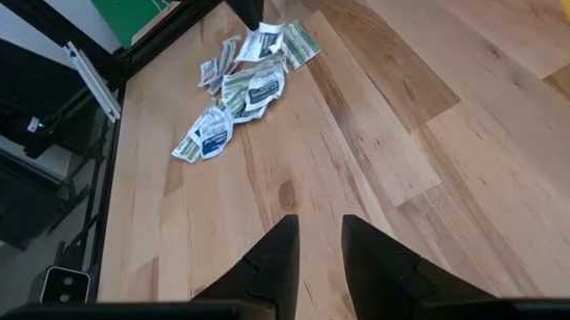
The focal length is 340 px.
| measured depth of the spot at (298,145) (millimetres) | 316 |
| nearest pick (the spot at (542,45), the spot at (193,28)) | spot at (542,45) |
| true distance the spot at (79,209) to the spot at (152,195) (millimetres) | 2599 |
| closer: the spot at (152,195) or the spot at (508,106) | spot at (508,106) |
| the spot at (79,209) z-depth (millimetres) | 2567 |
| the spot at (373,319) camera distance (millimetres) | 75 |
